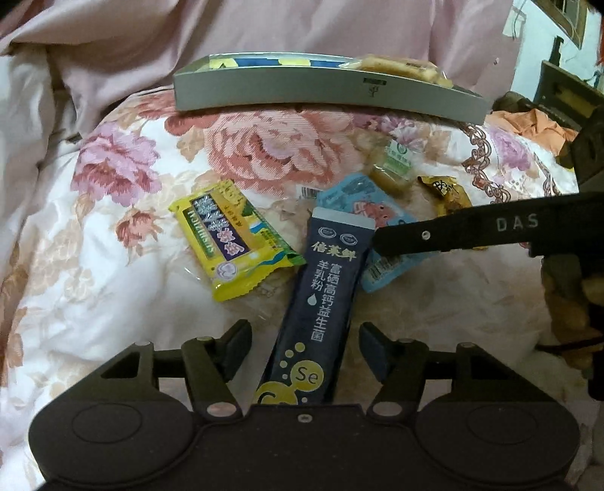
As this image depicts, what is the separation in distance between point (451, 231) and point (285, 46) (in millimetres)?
506

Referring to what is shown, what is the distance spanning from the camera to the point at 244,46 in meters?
0.404

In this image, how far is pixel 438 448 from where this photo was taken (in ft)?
0.144

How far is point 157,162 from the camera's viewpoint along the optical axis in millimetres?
229

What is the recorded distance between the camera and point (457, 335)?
0.170m

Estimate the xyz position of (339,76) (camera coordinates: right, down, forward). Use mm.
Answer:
(30, -163, 210)

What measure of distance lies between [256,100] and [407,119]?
161 millimetres

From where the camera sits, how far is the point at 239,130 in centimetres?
23.6

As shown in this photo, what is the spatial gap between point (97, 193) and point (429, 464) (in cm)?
27.8

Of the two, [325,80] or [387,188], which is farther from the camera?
[387,188]

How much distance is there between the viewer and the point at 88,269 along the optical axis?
0.174m

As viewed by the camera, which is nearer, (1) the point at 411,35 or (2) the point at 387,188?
(2) the point at 387,188

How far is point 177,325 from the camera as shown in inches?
6.09

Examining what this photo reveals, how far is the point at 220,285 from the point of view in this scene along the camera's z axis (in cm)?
14.9

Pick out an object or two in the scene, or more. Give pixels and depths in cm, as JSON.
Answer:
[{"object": "floral bedspread", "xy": [125, 241], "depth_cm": 19.2}, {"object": "navy stick", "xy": [321, 298], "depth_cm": 14.3}, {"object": "yellow packet", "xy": [234, 241], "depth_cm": 16.5}, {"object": "grey tray", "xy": [302, 94], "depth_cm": 22.1}]

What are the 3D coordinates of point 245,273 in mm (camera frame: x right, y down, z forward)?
(-32, 7, 153)

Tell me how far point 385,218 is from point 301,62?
1.185ft

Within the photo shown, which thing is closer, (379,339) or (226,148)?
(379,339)
